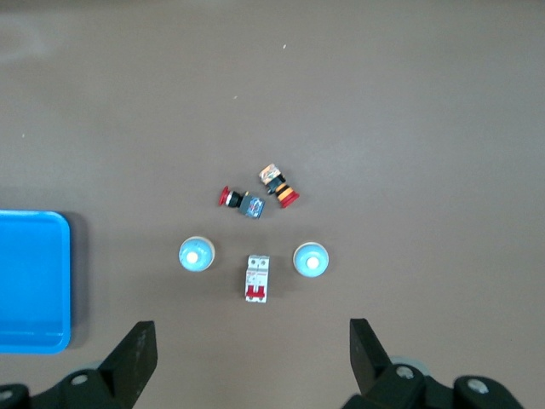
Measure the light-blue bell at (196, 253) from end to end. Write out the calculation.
Physical span ≈ 6.2 cm
Endpoints: (179, 253), (215, 253)
Apparent span = 215 - 179 = 36 px
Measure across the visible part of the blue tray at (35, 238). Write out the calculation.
Physical span ≈ 26.0 cm
Endpoints: (35, 211), (35, 353)
Apparent span = 353 - 211 = 142 px
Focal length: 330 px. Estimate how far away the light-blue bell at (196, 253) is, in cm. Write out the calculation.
Depth = focal length × physical span / apparent span = 330 × 6.2 / 36 = 56.8 cm
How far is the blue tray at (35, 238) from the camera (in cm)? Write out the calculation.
Depth = focal length × physical span / apparent span = 330 × 26.0 / 142 = 60.4 cm
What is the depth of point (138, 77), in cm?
60.3
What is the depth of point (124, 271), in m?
0.620
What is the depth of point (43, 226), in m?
0.614
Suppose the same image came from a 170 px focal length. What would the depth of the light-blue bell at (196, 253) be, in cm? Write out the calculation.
Depth = focal length × physical span / apparent span = 170 × 6.2 / 36 = 29.3 cm
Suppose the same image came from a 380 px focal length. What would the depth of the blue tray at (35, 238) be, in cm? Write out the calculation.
Depth = focal length × physical span / apparent span = 380 × 26.0 / 142 = 69.6 cm
